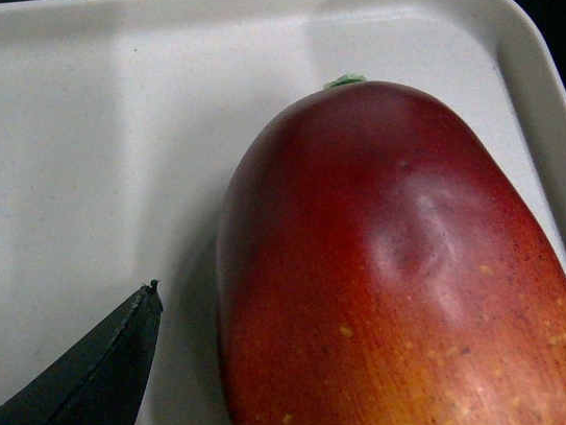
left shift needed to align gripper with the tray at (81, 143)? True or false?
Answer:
True
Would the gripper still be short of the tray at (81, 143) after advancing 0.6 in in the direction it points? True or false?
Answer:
True
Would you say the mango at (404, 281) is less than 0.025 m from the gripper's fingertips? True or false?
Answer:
False
